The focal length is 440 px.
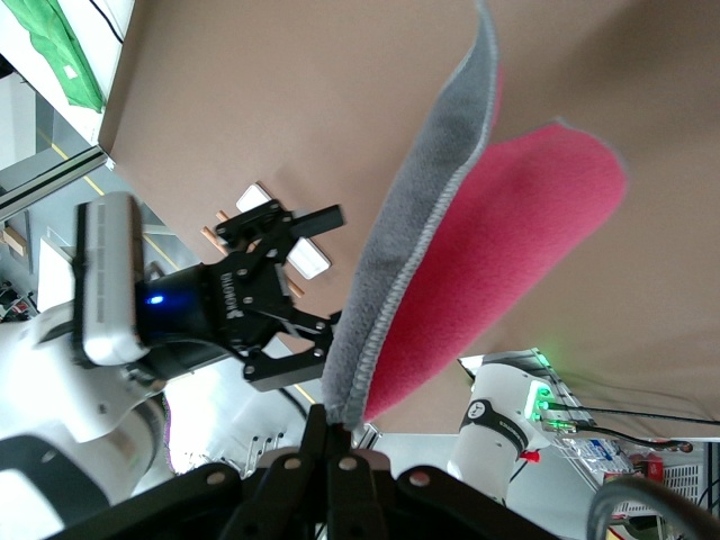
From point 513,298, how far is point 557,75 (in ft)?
1.342

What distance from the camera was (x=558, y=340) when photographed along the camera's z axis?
782 mm

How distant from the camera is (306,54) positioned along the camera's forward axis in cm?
66.9

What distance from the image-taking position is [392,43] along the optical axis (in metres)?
0.589

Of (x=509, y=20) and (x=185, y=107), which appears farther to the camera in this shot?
(x=185, y=107)

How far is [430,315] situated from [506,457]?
69.5 cm

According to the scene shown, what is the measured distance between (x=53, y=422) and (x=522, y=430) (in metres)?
0.756

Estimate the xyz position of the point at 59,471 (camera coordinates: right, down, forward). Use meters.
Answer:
(-0.186, 0.122, 0.264)

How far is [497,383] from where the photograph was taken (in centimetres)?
86.0

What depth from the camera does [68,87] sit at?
1.067 meters

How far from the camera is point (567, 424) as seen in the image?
85.4 cm

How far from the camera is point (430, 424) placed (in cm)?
125.4

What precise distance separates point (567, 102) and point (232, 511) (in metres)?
0.568

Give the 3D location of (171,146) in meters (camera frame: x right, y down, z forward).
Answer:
(-0.450, -0.294, 1.019)

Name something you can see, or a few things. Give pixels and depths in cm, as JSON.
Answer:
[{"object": "towel", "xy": [495, 236], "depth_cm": 21.4}]

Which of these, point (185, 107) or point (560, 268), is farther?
point (185, 107)

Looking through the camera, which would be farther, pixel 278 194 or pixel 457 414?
pixel 457 414

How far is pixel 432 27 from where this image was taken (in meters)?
0.548
